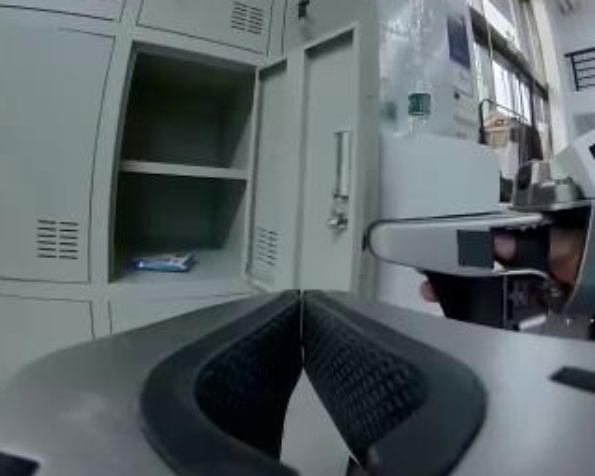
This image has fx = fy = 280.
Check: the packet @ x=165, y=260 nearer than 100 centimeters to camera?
yes

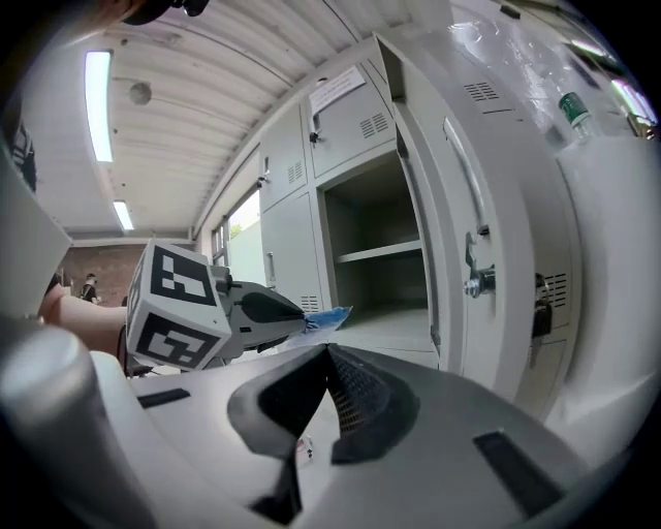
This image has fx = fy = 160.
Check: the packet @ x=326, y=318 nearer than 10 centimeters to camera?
no

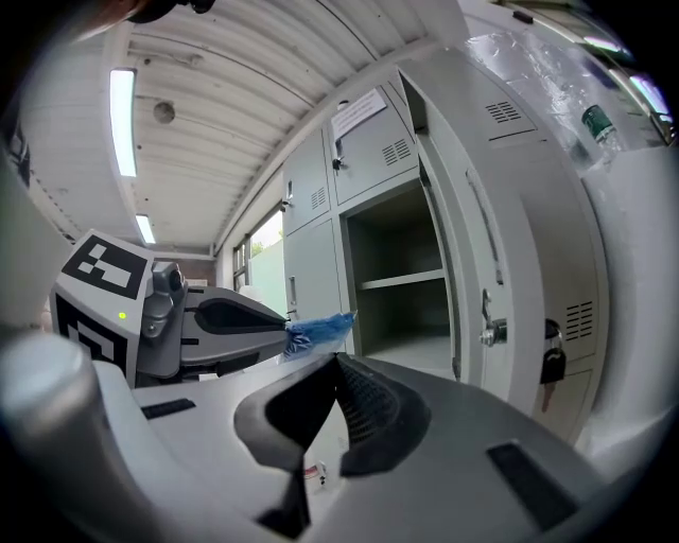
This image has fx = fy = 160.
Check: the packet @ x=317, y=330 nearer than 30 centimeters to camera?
yes

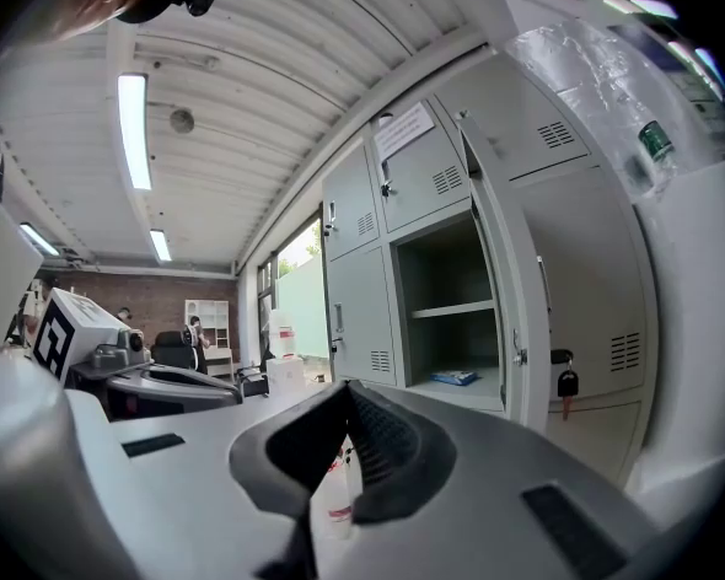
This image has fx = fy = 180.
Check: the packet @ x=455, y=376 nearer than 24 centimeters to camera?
no

